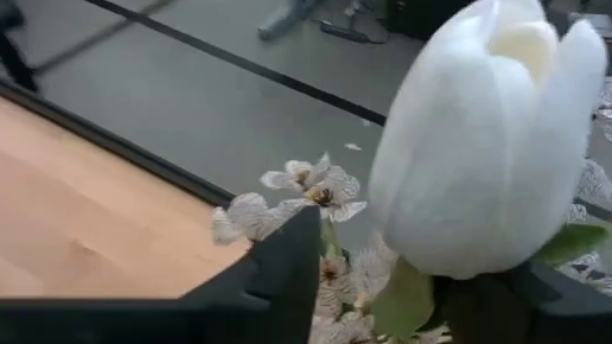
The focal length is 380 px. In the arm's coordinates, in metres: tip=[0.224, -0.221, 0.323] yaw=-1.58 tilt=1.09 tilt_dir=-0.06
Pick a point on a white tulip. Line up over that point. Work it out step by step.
White tulip: at (479, 161)
Spot straight below the gripper: (377, 218)
Offset right in the image ~ 0.010 m
Offset up in the image ~ -0.016 m (as if seen from straight overhead; perspective puts the point's pixel above the landing spot)
Image right, in the arm's axes = (cos(yaw), sin(yaw)) = (cos(-1.58), sin(-1.58)) = (-0.009, -1.000)
Image up, in the arm's axes = (-sin(yaw), cos(yaw)) = (1.000, -0.009)
Move = offset right * image right + offset up * image up = 0.010 * (-0.009, -1.000) + (-0.016) * (1.000, -0.009) = (-0.016, -0.010) m
Goal = tip + move = (0.224, -0.221) + (-0.016, -0.010) = (0.208, -0.231) m
Distance to move = sqrt((-0.016)**2 + (-0.010)**2) = 0.019 m
Lined up before moving (within 0.02 m)? 0.019 < 0.02, so yes
